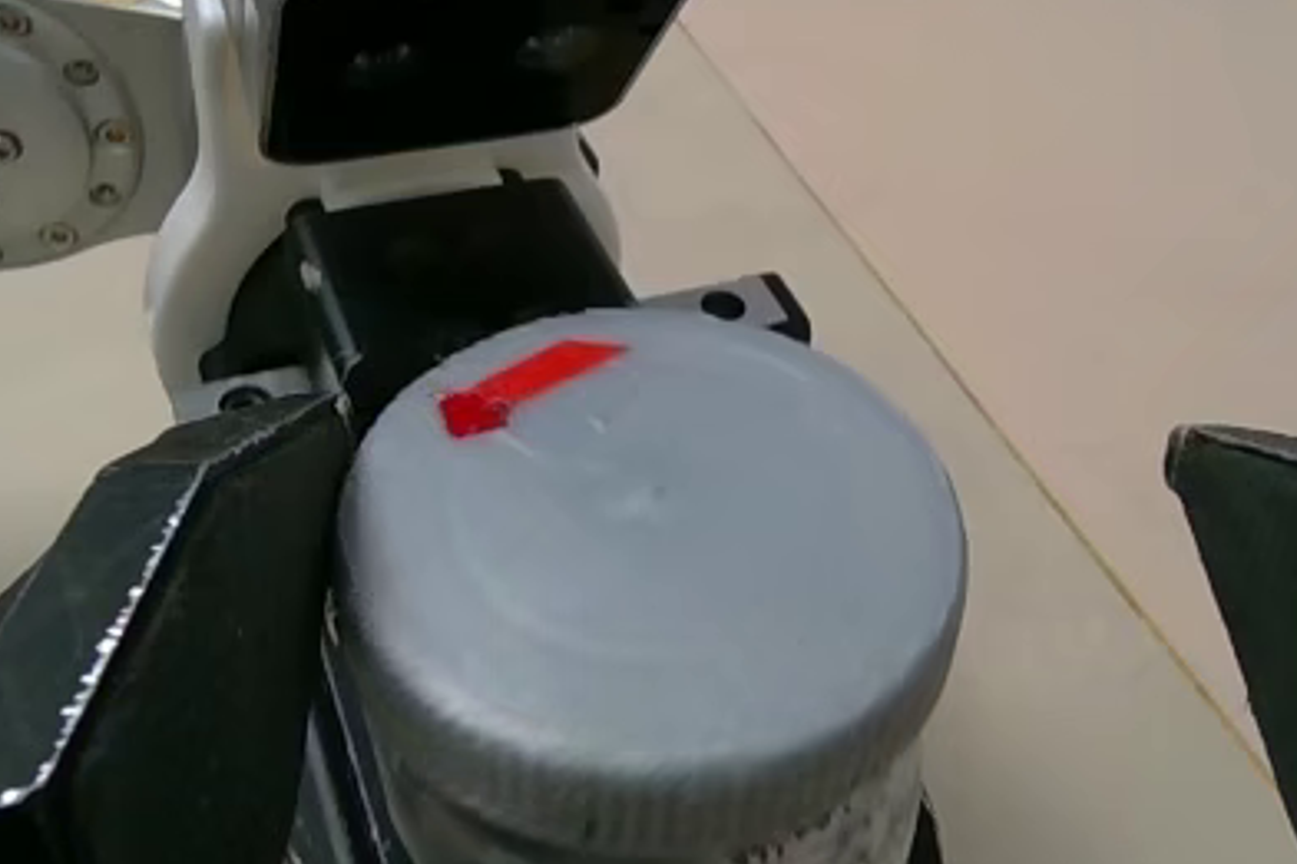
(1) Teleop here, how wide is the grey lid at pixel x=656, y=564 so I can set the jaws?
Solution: ~4.3 cm
